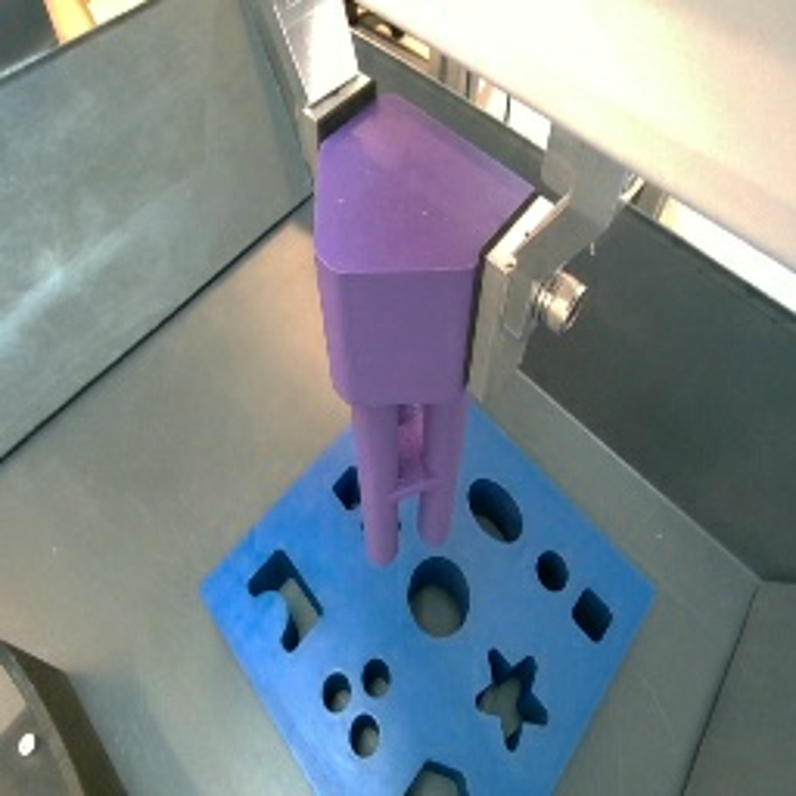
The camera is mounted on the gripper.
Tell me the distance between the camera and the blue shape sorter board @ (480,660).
12.8 inches
